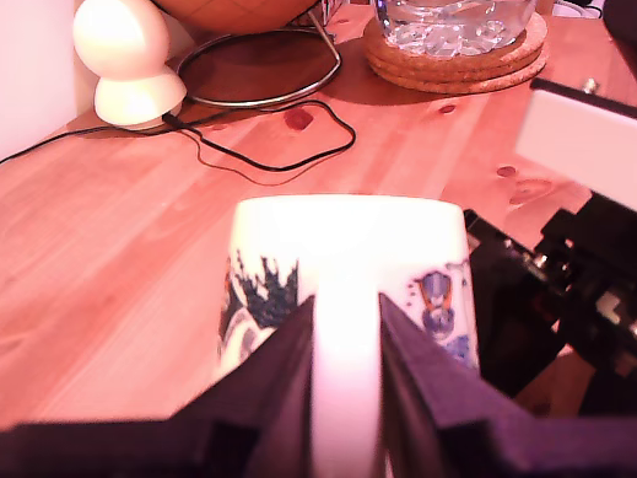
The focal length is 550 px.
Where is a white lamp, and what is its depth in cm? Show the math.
Location: (120, 35)
Opposite edges: (90, 70), (168, 46)
Span in the image = √((168 − 90)² + (70 − 46)²) = 82 px
Actual span ≈ 7.1 cm
Distance = focal length × actual span / span in the image = 550 × 7.1 / 82 = 47.6 cm
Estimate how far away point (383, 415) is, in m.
0.118
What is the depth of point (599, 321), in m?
0.204
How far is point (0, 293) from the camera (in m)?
0.367
